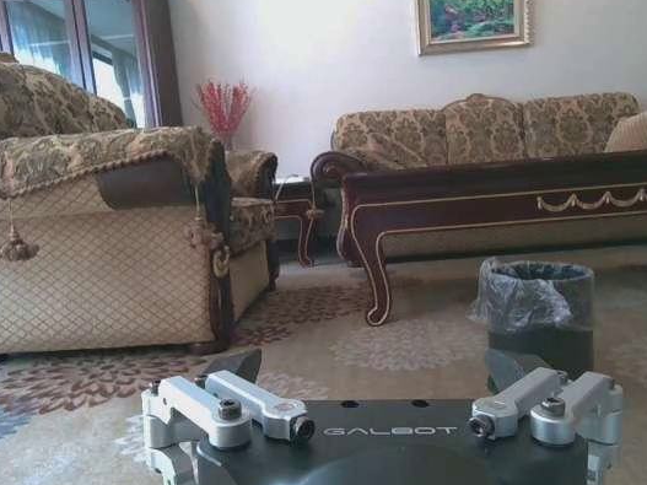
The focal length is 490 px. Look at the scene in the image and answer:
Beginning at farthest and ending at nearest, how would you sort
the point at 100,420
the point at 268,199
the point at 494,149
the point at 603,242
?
the point at 494,149
the point at 603,242
the point at 268,199
the point at 100,420

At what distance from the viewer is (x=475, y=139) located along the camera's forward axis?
319.7cm

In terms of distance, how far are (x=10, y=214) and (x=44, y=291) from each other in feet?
0.805

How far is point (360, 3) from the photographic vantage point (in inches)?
136.01

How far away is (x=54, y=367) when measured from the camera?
1.471 meters

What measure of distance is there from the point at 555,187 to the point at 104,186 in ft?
4.353

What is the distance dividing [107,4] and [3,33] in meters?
0.715

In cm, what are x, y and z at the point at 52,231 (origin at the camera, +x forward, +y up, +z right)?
(141.5, 3.1, -77.3)

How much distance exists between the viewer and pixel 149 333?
56.68 inches

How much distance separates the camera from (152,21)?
3265 mm

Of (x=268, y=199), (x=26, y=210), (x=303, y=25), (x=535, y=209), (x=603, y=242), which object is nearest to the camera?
(x=26, y=210)

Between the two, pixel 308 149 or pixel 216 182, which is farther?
pixel 308 149

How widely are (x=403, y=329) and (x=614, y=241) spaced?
175.8 centimetres

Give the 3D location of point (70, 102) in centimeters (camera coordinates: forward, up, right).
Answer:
(185.5, 52.4, -94.4)

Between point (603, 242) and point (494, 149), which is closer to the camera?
point (603, 242)

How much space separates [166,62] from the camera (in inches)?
135.10

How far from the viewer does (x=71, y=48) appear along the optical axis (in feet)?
10.705

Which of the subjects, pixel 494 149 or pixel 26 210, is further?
pixel 494 149

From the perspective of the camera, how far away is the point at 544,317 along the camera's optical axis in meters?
0.906

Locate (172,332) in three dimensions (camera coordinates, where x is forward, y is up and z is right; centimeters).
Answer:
(143.1, -26.2, -43.9)

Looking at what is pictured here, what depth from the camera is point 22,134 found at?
1502 mm

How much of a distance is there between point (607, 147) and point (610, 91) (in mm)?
759

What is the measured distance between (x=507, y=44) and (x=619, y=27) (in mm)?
799
